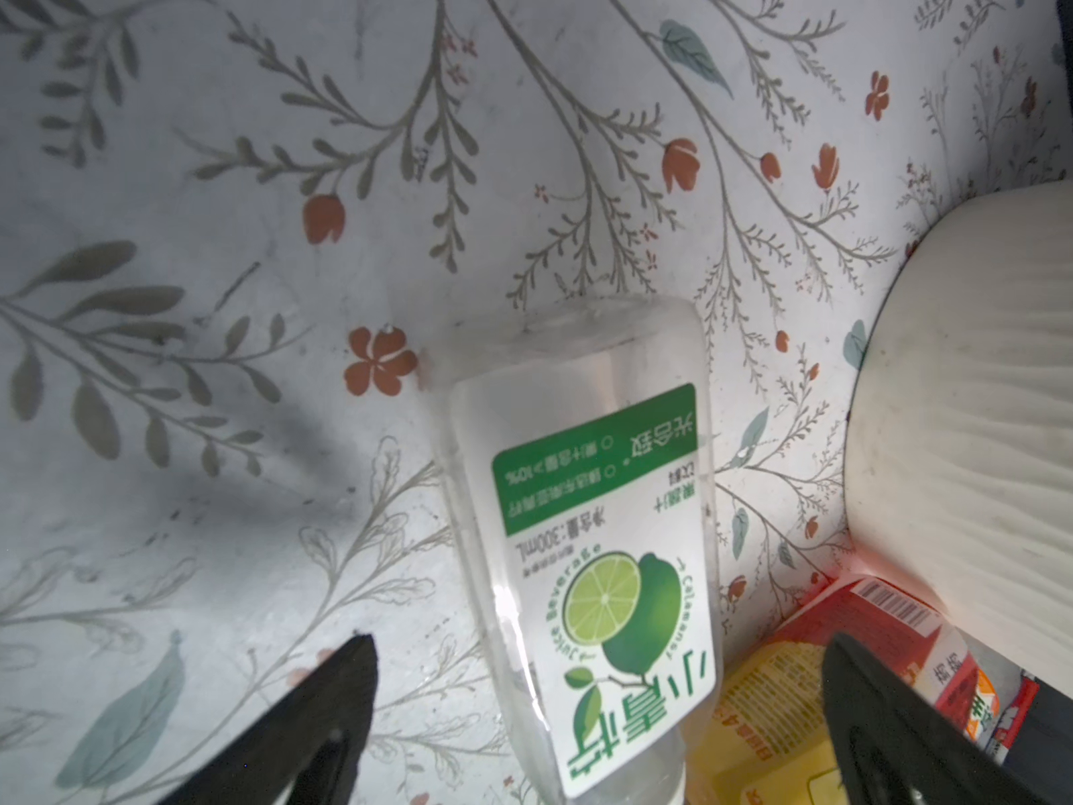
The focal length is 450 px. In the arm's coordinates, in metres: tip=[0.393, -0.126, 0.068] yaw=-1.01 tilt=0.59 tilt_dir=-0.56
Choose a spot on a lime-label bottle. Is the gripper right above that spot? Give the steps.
Lime-label bottle: pixel (601, 530)
Spot straight below the gripper: (564, 625)
Error right in the image ≈ 0.009 m
Error up in the image ≈ 0.020 m
Image right, in the arm's axes = (cos(yaw), sin(yaw)) = (cos(-1.01), sin(-1.01)) = (0.532, -0.847)
Image up, in the arm's axes = (-sin(yaw), cos(yaw)) = (0.847, 0.532)
Move = error right * image right + error up * image up = 0.009 * (0.532, -0.847) + 0.020 * (0.847, 0.532) = (0.022, 0.003) m
New position = tip + move = (0.393, -0.126) + (0.022, 0.003) = (0.415, -0.123) m
Length of the move = sqrt(0.022^2 + 0.003^2) = 0.022 m
Lined up (within 0.02 m)? 0.022 >= 0.02, so no
